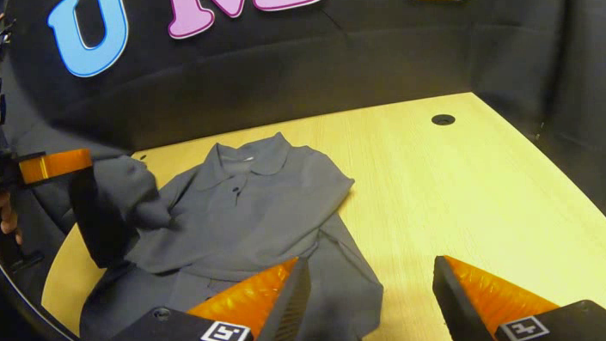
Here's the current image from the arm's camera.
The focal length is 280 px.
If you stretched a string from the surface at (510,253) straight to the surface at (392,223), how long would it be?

16.1 centimetres

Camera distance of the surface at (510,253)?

24.0 centimetres

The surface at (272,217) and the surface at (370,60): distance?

43.7 centimetres

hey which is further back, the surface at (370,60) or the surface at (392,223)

The surface at (370,60)

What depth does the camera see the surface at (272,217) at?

36.2 centimetres

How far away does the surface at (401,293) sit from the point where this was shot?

25.8 centimetres

